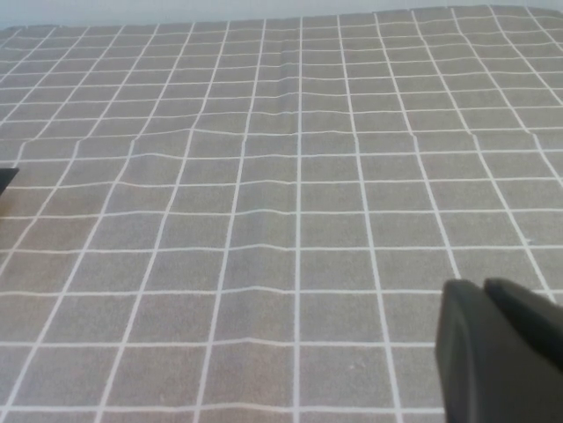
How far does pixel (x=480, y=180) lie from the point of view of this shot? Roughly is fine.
0.42 meters or so.

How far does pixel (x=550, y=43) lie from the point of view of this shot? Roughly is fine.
0.65 meters or so.

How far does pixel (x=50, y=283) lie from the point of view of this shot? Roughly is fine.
0.34 meters or so.

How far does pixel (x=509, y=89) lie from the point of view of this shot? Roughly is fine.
0.55 meters or so.

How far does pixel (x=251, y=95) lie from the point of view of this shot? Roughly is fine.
0.56 meters or so.

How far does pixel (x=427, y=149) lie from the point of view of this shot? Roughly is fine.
0.46 meters or so.

